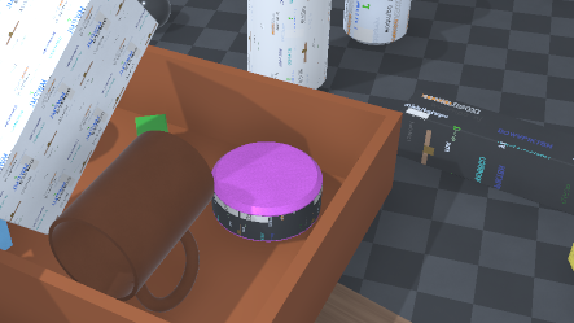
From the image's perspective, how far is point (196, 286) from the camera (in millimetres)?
577

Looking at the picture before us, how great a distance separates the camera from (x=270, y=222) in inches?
23.44

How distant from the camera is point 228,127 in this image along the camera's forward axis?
695mm

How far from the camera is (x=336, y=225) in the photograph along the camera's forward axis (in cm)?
53.6

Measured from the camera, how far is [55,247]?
20.58 inches

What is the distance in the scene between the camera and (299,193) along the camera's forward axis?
604mm

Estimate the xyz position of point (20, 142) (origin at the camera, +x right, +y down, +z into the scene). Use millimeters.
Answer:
(-168, -12, 495)

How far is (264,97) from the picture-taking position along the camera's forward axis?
658 millimetres

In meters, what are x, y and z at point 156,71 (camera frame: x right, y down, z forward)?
(-0.113, -0.077, 0.693)

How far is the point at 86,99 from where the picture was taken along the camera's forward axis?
545mm

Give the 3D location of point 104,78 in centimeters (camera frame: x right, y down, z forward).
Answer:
(-12.7, -5.8, 55.5)

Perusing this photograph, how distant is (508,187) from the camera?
665 mm
